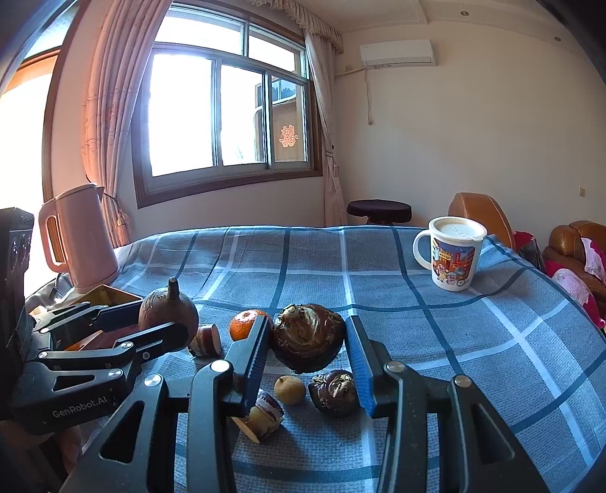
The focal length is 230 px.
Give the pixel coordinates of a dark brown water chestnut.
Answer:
[307,339]

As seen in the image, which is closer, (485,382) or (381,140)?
(485,382)

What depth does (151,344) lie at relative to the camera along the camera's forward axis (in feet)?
0.363

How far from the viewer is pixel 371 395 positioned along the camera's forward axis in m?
0.066

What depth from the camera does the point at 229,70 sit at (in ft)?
4.109

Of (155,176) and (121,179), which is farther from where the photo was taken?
(155,176)

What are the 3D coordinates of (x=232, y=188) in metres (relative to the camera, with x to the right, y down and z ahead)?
(-0.501, -0.499, 1.497)

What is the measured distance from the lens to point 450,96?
151.0 centimetres

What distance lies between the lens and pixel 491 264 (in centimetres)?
30.7

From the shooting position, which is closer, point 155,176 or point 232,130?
point 155,176

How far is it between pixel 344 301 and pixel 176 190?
49.35 inches

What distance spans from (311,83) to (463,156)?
1696 mm

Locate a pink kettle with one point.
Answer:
(78, 239)

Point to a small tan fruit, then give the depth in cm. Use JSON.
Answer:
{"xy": [289, 390], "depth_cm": 16.3}

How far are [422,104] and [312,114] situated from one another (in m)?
1.148

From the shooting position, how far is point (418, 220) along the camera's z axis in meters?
2.210

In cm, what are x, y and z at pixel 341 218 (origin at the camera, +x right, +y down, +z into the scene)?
(39.1, -46.1, 245.6)

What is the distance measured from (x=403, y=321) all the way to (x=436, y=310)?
58 mm

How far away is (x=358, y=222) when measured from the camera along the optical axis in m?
2.420

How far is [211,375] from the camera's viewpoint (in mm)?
68

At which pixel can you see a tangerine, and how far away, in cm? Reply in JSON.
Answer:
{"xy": [244, 322], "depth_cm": 22.8}

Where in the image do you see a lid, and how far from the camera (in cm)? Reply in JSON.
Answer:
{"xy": [456, 228], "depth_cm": 31.7}
